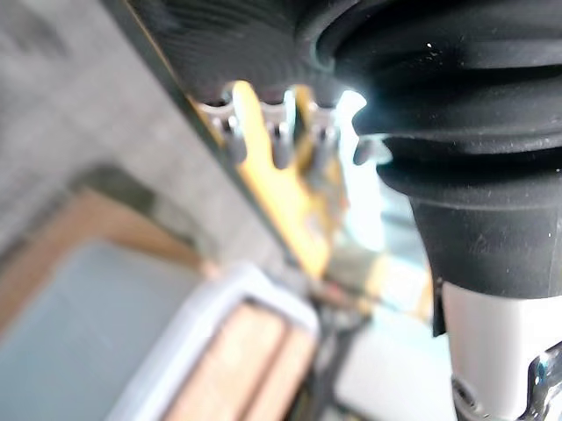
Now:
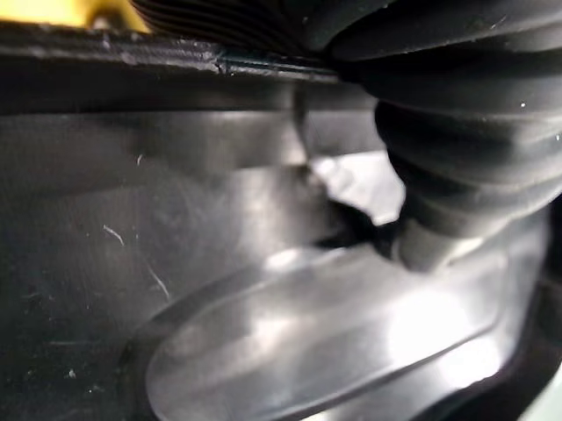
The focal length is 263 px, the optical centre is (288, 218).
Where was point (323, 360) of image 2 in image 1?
out of view
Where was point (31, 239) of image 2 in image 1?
out of view
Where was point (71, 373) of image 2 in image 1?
out of view
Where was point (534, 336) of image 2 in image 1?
out of view
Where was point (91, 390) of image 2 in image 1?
out of view
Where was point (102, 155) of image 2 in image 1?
out of view
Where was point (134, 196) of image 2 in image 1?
out of view
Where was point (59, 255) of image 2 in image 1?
out of view
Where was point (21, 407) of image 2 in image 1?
out of view
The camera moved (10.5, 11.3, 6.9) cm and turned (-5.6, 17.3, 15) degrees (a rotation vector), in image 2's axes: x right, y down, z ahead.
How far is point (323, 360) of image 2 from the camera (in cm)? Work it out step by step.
Match in image 1: out of view, so can't triangulate
Estimated depth ≈ 12.3 cm
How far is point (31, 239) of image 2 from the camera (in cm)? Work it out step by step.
Match in image 1: out of view, so can't triangulate
Estimated depth ≈ 6.6 cm
